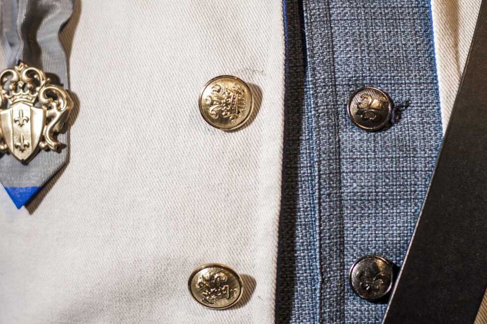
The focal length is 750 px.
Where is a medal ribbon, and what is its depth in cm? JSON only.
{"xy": [35, 47], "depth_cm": 32.8}
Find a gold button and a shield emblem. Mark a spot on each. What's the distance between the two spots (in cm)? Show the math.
Gold button: at (215, 286), depth ≈ 30.0 cm
Shield emblem: at (22, 129), depth ≈ 31.8 cm
Difference in the image plane ≈ 10.4 cm
Depth difference = 31.8 − 30.0 = 1.8 cm
Distance = √(difference in the image plane² + depth difference²) = √(10.4² + 1.8²) = 10.6 cm
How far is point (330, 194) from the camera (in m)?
0.31
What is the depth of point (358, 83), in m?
0.31
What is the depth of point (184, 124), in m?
0.31
